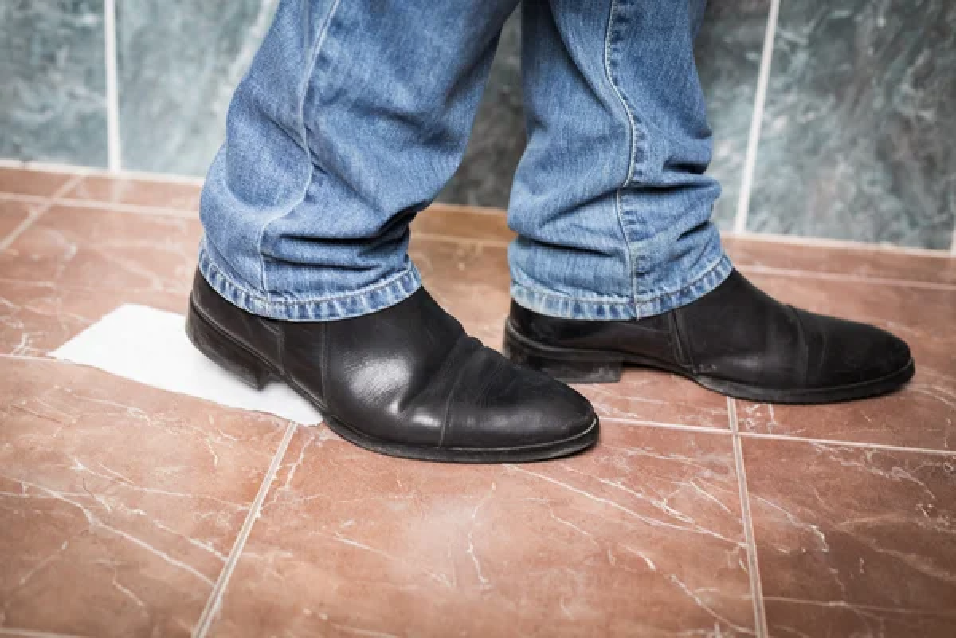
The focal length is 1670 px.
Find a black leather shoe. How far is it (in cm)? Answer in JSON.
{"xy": [722, 348], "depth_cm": 121.8}
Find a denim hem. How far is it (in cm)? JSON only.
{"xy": [314, 305], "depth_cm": 111.0}
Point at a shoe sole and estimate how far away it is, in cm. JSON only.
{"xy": [266, 374], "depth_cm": 117.0}
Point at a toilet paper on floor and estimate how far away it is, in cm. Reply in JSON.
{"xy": [172, 362], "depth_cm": 122.3}
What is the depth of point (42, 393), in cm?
117.0
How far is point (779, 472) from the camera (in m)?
1.128
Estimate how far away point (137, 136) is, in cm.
158.3
